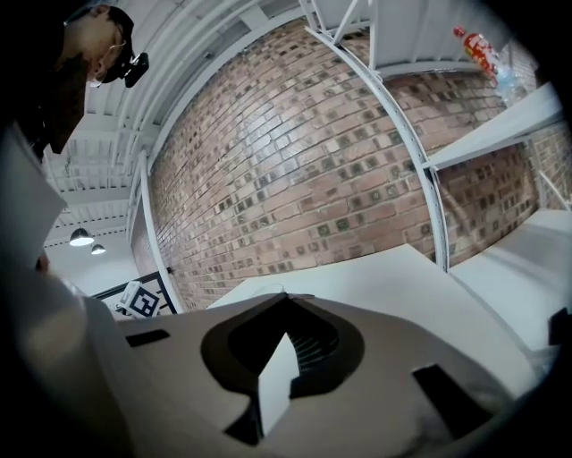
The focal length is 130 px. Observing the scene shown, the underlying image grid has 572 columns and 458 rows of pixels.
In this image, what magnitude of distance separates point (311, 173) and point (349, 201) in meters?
0.187

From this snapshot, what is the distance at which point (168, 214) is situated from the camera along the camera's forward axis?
3.733ft

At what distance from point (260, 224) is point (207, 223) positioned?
17.49 inches

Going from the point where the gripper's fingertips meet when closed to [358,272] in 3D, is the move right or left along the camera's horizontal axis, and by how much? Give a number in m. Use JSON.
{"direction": "right", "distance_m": 0.238}

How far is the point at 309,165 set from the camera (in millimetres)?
518

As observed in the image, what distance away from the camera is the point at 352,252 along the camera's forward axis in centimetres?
49.9

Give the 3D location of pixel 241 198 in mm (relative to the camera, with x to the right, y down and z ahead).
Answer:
(-237, -146, 685)

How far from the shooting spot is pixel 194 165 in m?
0.836

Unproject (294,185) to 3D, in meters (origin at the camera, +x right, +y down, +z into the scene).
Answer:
(0.033, -0.171, 0.558)

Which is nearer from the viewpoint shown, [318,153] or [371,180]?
[371,180]

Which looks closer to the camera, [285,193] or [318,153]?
[318,153]

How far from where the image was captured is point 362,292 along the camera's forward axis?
29.0cm

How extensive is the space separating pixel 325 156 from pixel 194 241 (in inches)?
42.79

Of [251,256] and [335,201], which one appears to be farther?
[251,256]

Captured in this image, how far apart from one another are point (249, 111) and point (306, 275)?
34.38 inches

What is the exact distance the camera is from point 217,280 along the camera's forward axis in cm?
89.5

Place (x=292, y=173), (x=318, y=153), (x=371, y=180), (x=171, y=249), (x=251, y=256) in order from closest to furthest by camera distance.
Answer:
(x=371, y=180), (x=318, y=153), (x=292, y=173), (x=251, y=256), (x=171, y=249)

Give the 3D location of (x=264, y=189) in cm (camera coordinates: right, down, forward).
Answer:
(-10.7, -17.4, 62.1)

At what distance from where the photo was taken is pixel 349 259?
0.510m

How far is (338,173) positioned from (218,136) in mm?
757

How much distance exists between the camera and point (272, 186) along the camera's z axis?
1.973 feet

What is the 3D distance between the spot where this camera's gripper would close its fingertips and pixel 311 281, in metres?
0.393

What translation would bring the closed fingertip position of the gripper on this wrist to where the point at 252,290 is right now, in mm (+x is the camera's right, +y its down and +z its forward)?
(-143, 230, 443)

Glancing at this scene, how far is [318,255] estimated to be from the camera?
559 mm

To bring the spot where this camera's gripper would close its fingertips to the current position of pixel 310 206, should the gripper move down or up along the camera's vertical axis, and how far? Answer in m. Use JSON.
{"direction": "up", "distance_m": 0.133}

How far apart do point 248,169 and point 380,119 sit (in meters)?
0.630

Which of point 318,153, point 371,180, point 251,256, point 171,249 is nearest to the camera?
point 371,180
